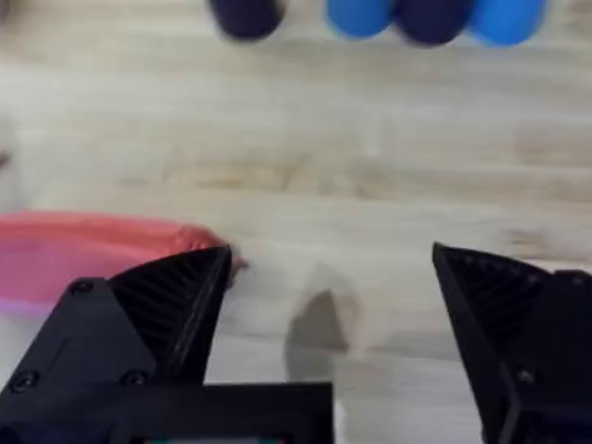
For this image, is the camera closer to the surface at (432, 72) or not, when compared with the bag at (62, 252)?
no
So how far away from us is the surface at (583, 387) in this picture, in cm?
about 9.8 centimetres
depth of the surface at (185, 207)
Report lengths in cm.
about 43.5 centimetres
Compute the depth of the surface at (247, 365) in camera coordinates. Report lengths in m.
about 0.384 metres
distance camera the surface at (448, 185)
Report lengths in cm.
about 41.1 centimetres
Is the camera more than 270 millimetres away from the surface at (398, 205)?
yes
